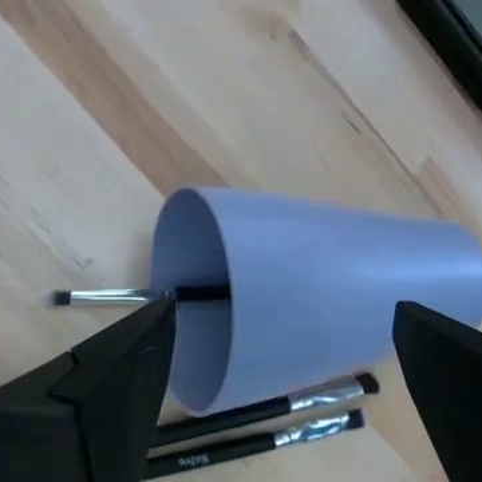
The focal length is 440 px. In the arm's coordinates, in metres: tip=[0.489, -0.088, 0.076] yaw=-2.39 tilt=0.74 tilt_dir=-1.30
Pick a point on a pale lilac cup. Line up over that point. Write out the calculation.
Pale lilac cup: at (332, 301)
Where the gripper would land: (264, 322)
Gap right in the picture ≈ 0.025 m
Gap up in the picture ≈ 0.008 m
Picture right, in the arm's axes = (cos(yaw), sin(yaw)) = (cos(-2.39), sin(-2.39)) = (-0.731, -0.683)
Picture up, in the arm's axes = (-sin(yaw), cos(yaw)) = (0.683, -0.731)
Move = gap right × picture right + gap up × picture up = 0.025 × (-0.731, -0.683) + 0.008 × (0.683, -0.731) = (-0.013, -0.023) m
Goal = tip + move = (0.489, -0.088) + (-0.013, -0.023) = (0.476, -0.111) m
Distance to move = √((-0.013)² + (-0.023)²) = 0.026 m
Lined up already (within 0.02 m)? 0.026 ≥ 0.02, so no
